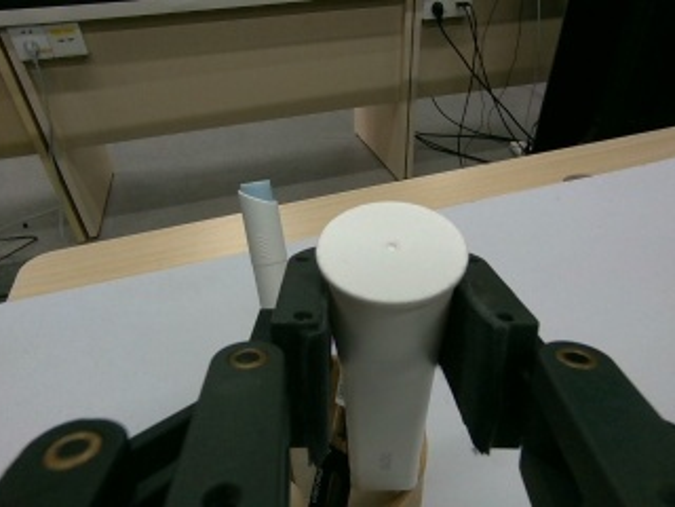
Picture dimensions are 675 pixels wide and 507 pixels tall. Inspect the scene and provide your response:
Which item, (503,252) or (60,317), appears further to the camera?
(503,252)

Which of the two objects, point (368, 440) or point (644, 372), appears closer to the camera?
point (368, 440)

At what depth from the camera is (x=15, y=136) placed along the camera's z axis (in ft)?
4.661

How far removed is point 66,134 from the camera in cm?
145.9

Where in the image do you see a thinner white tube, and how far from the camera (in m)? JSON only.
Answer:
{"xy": [262, 243], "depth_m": 0.153}

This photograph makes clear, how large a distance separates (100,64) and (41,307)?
130.3cm

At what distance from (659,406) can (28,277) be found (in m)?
0.467

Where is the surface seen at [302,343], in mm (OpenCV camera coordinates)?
(-6, 14, 73)

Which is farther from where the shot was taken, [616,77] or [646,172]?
[616,77]

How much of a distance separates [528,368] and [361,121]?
220.0 centimetres

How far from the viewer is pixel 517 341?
0.072 m

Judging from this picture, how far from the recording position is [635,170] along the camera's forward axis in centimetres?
45.6

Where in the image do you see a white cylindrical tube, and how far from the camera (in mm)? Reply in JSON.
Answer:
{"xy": [391, 317], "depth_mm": 81}

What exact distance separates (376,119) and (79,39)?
3.706ft

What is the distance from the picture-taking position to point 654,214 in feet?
1.289

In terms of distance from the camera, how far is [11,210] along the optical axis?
190.3 centimetres

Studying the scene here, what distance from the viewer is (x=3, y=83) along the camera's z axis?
4.348ft

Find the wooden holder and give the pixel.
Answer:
(363, 493)

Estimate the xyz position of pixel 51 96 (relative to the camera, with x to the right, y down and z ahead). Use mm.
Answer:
(-866, -477, 1382)

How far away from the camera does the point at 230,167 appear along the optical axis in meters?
2.064
